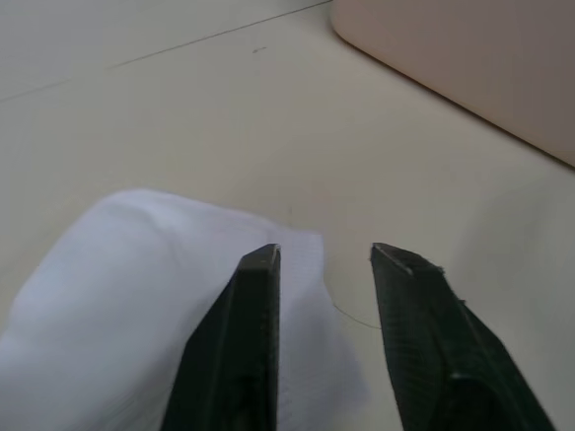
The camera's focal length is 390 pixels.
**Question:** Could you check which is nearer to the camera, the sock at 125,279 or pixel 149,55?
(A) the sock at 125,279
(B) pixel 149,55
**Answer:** A

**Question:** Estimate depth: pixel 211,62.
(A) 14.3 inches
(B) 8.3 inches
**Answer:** B

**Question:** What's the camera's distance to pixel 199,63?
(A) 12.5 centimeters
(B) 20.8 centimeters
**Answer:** B

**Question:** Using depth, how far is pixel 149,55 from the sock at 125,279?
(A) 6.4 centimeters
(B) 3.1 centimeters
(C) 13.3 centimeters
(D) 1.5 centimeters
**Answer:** C

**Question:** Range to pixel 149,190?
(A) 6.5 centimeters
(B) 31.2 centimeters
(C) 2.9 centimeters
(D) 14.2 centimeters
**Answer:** D

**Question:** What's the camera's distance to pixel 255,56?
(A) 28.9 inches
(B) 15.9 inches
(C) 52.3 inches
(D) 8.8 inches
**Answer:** D

